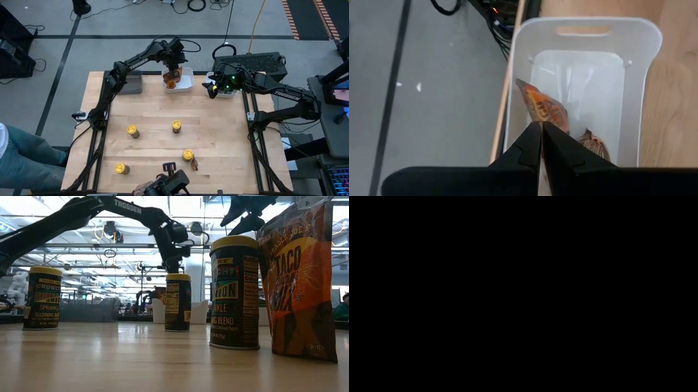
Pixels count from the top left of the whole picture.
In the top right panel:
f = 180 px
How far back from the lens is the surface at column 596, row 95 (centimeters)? Depth: 24.1 centimeters.
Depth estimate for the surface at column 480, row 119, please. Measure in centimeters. Somewhere near 116.9 centimeters.
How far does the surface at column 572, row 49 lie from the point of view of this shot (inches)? Somewhere near 9.6 inches.
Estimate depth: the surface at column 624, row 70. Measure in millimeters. It's about 233 millimeters away.
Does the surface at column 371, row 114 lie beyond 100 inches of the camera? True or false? False
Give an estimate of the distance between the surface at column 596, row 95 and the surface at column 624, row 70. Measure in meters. I'd say 0.047 meters.
